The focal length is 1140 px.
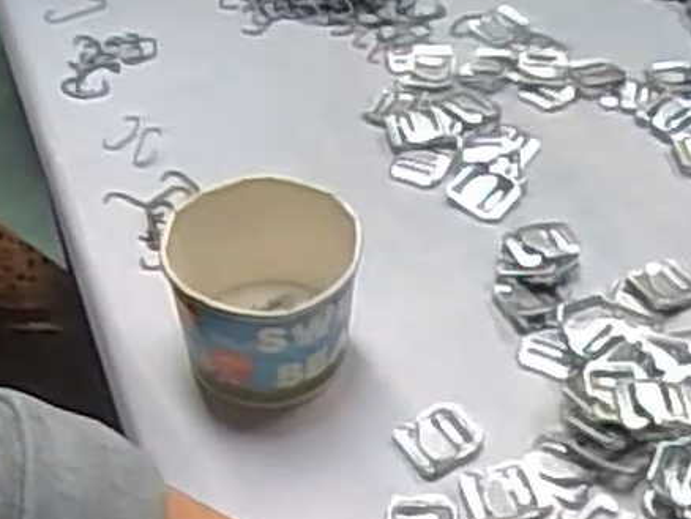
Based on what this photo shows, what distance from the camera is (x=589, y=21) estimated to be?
0.779 metres

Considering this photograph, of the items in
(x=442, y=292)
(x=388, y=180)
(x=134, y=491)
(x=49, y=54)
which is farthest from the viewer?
(x=49, y=54)

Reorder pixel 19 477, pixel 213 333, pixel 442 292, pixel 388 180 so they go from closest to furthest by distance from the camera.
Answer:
pixel 19 477 → pixel 213 333 → pixel 442 292 → pixel 388 180

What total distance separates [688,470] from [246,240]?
22.8 cm

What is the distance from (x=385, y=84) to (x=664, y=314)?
9.46 inches

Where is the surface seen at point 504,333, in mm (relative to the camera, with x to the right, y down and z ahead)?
(80, 38, 585)

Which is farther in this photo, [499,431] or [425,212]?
[425,212]

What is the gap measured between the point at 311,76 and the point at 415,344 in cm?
23.0

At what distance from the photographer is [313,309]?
505 millimetres

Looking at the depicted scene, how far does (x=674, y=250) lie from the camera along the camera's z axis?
62.2 cm

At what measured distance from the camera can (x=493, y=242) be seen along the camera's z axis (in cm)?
62.7

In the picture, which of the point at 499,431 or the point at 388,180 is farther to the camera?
the point at 388,180

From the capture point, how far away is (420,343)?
58.5 centimetres

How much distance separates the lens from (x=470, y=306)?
60.1cm

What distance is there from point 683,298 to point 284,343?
221mm

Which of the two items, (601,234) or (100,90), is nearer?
(601,234)

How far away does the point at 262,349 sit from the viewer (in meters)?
0.510

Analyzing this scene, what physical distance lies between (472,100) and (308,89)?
0.338ft

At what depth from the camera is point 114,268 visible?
61.6 centimetres

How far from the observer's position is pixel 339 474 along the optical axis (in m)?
0.519

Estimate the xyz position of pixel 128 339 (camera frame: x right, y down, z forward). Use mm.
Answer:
(-112, 42, 581)

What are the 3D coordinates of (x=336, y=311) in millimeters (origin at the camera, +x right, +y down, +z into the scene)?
(-4, 24, 522)

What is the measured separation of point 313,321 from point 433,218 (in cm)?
15.9
